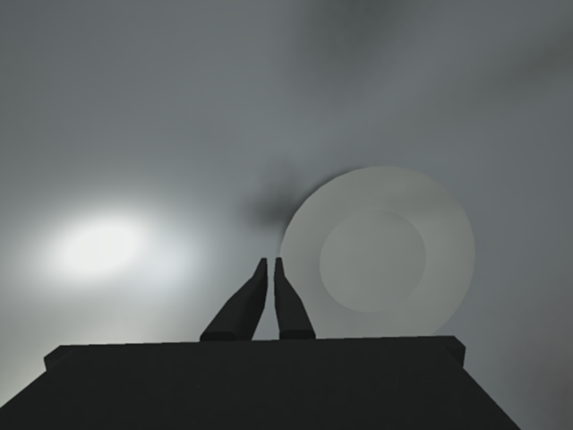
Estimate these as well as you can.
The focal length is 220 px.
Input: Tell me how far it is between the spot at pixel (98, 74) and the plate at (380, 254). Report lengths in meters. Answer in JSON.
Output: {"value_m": 0.320}
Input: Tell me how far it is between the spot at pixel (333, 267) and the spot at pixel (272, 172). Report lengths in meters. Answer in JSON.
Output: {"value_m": 0.117}
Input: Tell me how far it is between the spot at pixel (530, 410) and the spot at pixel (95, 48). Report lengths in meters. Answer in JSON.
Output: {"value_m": 0.618}
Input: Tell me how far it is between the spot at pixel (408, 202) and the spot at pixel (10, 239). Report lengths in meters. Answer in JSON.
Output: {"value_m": 0.402}
